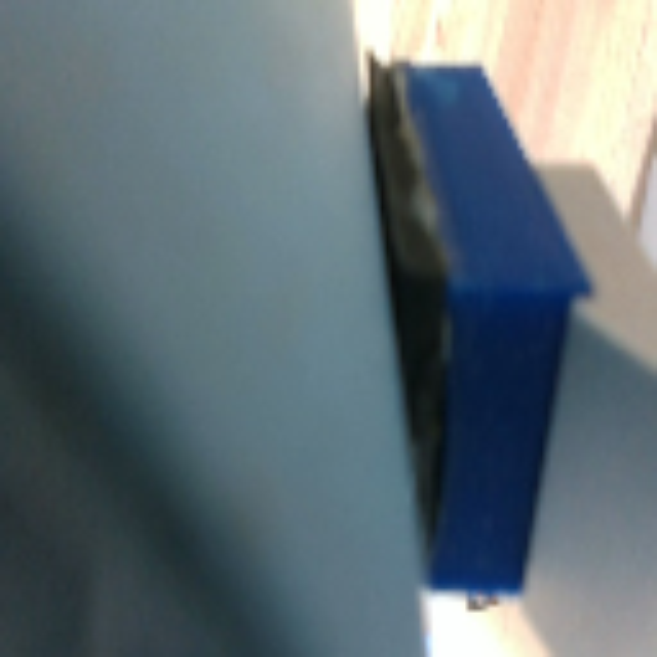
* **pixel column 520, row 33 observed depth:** 52.4cm
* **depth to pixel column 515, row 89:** 53.0cm
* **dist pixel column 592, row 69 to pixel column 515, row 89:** 7.5cm
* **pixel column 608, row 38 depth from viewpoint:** 54.9cm
